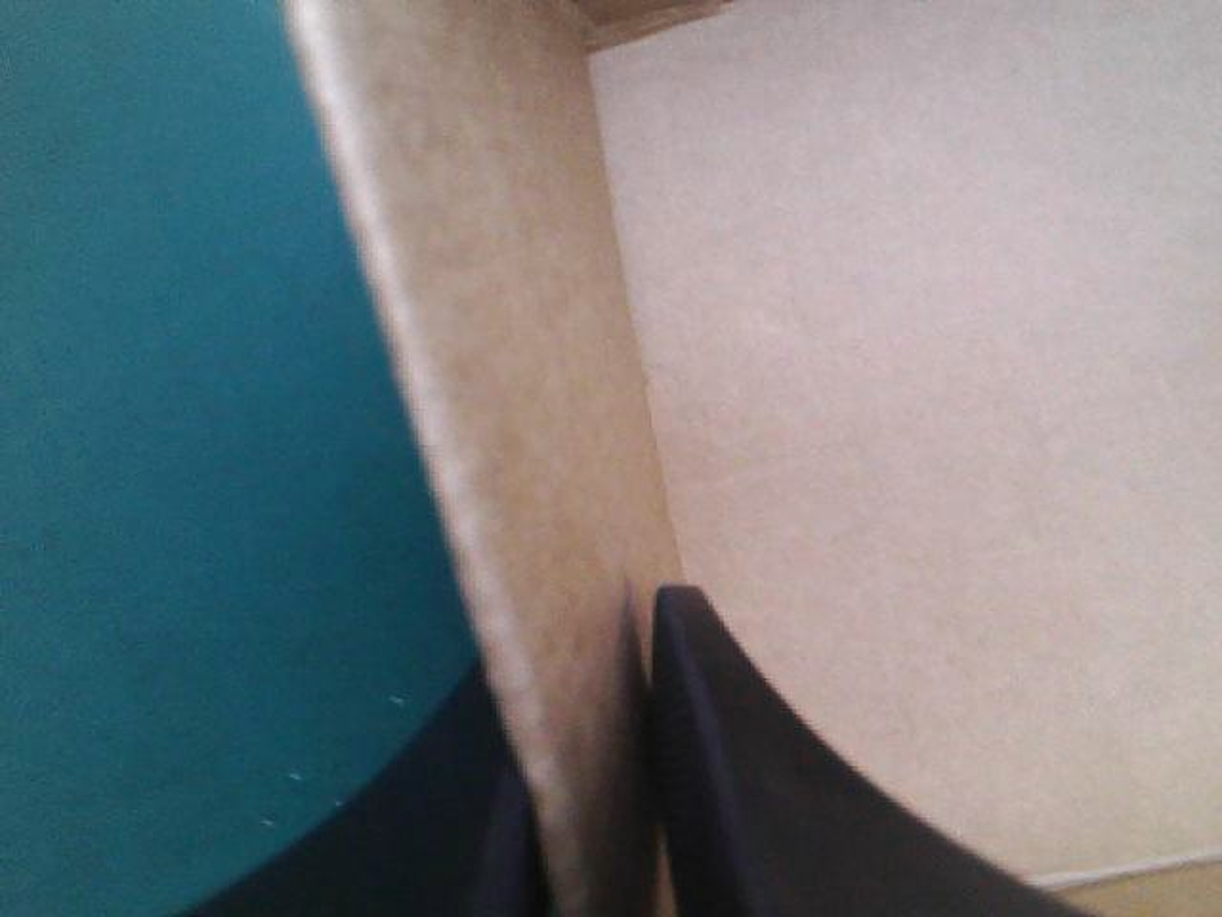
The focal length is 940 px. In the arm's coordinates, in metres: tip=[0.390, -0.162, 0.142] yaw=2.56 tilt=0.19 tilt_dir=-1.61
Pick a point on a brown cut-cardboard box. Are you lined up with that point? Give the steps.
Brown cut-cardboard box: pixel (808, 310)
Going straight down, the gripper lands at: (643, 501)
Offset right in the image ≈ 0.032 m
Offset up in the image ≈ 0.038 m
Image right, in the arm's axes = (cos(yaw), sin(yaw)) = (cos(2.56), sin(2.56)) = (-0.836, 0.549)
Image up, in the arm's axes = (-sin(yaw), cos(yaw)) = (-0.549, -0.836)
Move = offset right × image right + offset up × image up = 0.032 × (-0.836, 0.549) + 0.038 × (-0.549, -0.836) = (-0.048, -0.014) m
New position = tip + move = (0.390, -0.162) + (-0.048, -0.014) = (0.342, -0.176) m
Distance to move = √((-0.048)² + (-0.014)²) = 0.050 m
Lined up (within 0.02 m)? 0.050 ≥ 0.02, so no
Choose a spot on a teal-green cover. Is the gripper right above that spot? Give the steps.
Teal-green cover: pixel (231, 612)
Going straight down, the gripper lands at: (643, 501)
Offset right in the image ≈ -0.088 m
Offset up in the image ≈ -0.024 m
Image right, in the arm's axes = (cos(yaw), sin(yaw)) = (cos(2.56), sin(2.56)) = (-0.836, 0.549)
Image up, in the arm's axes = (-sin(yaw), cos(yaw)) = (-0.549, -0.836)
Move = offset right × image right + offset up × image up = -0.088 × (-0.836, 0.549) + (-0.024) × (-0.549, -0.836) = (0.087, -0.028) m
New position = tip + move = (0.390, -0.162) + (0.087, -0.028) = (0.477, -0.190) m
Distance to move = √(0.087² + (-0.028)²) = 0.091 m
Lined up (within 0.02 m)? 0.091 ≥ 0.02, so no
